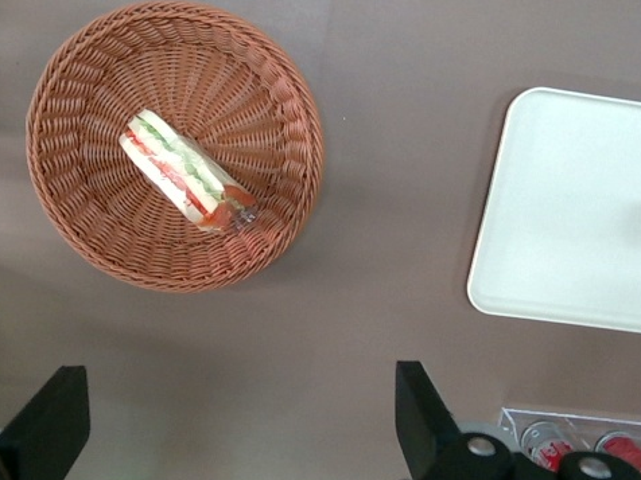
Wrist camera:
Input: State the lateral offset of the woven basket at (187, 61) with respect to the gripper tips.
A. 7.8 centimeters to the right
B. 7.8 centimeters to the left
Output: B
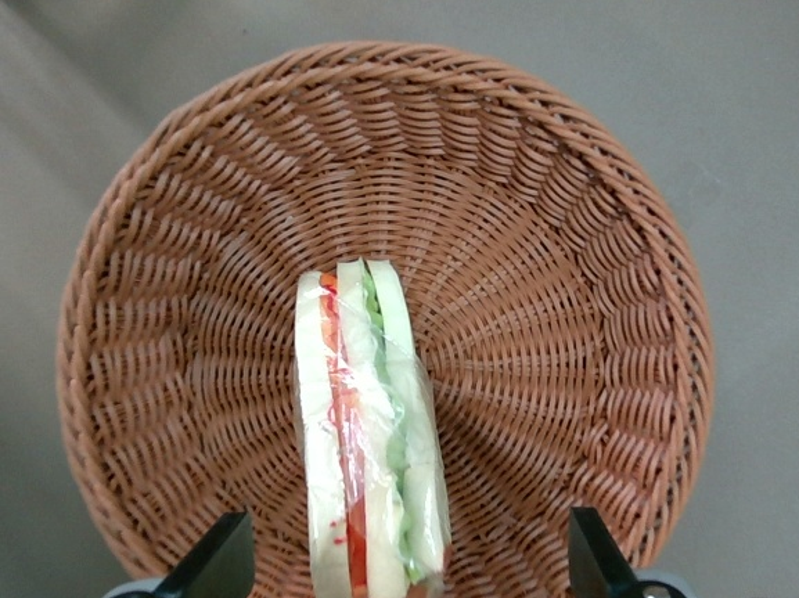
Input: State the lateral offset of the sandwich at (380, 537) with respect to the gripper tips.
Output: 1.1 centimeters to the left.
